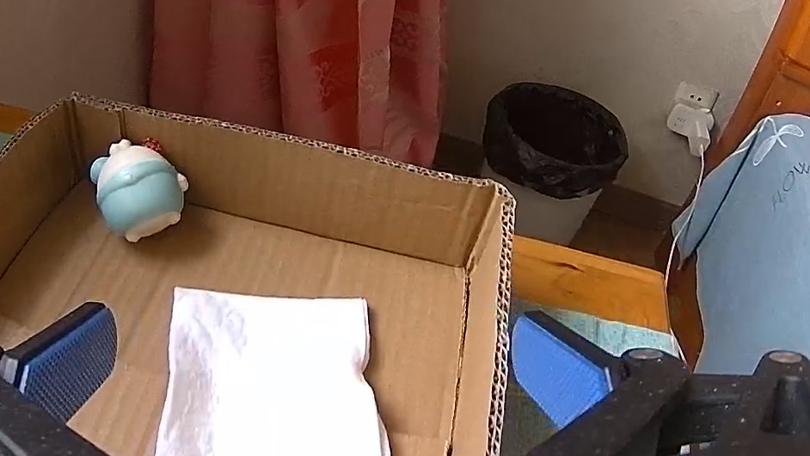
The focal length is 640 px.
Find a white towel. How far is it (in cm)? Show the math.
Position in the image: (269, 384)
Endpoints: (166, 387), (371, 389)
Span in pixels = sqrt((371 - 166)**2 + (389 - 387)**2) = 205 px
Actual span ~ 8.8 cm
Depth = focal length * actual span / span in pixels = 640 * 8.8 / 205 = 27.5 cm
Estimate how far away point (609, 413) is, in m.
0.071
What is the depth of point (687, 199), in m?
1.164
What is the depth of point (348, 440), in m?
0.250
